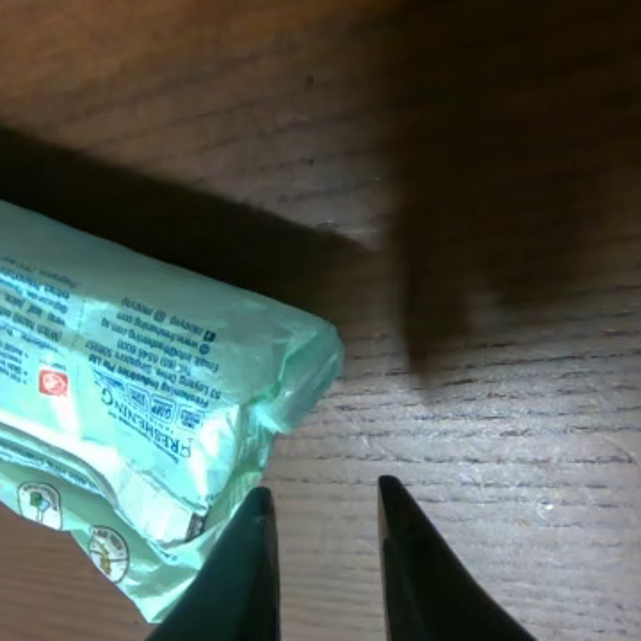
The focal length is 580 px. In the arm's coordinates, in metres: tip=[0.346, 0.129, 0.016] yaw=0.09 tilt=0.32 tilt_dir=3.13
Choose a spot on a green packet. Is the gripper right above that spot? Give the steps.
Green packet: pixel (25, 353)
Spot straight below the gripper: (351, 438)
Error right in the picture: about -0.052 m
Error up in the picture: about 0.024 m
Picture right, in the arm's axes = (cos(yaw), sin(yaw)) = (cos(0.09), sin(0.09)) = (0.996, 0.090)
Picture up, in the arm's axes = (-sin(yaw), cos(yaw)) = (-0.090, 0.996)
Move = error right * picture right + error up * picture up = -0.052 * (0.996, 0.090) + 0.024 * (-0.090, 0.996) = (-0.054, 0.019) m
Target = tip + move = (0.346, 0.129) + (-0.054, 0.019) = (0.292, 0.148) m
Length of the move = sqrt((-0.054)^2 + 0.019^2) = 0.057 m
Lined up (within 0.02 m)? 0.057 >= 0.02, so no
